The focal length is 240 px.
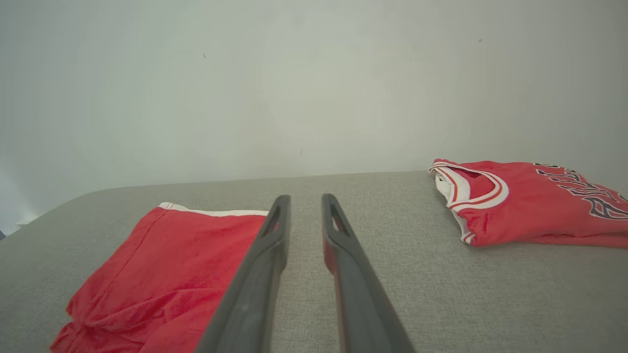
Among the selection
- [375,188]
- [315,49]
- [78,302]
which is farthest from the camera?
[315,49]

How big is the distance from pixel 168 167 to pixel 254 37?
0.434 m

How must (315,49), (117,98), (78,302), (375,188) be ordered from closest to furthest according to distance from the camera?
(78,302) < (375,188) < (315,49) < (117,98)

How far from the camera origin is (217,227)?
261 mm

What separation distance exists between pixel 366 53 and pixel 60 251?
25.02 inches

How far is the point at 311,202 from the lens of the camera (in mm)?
368

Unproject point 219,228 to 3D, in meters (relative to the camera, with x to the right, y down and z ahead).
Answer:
(-0.102, 0.037, 0.259)

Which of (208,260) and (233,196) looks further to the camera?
(233,196)

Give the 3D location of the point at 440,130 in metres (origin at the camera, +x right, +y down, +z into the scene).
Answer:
(0.284, -0.144, 0.536)

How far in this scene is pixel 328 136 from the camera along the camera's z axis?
1.909 feet

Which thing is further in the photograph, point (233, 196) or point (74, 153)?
point (74, 153)

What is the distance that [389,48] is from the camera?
48.2 cm

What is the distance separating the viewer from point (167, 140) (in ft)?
2.157

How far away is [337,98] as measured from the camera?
1.776 ft

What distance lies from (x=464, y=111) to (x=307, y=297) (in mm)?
519

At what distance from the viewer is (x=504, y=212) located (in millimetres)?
259

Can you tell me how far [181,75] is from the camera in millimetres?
571

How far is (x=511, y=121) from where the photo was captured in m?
0.505

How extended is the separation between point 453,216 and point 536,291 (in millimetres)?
115

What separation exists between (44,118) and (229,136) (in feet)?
2.018

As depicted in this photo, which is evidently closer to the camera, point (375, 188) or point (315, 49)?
point (375, 188)

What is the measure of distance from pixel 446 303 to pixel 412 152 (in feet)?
1.414

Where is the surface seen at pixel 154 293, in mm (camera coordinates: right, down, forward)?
(-136, 85, 201)
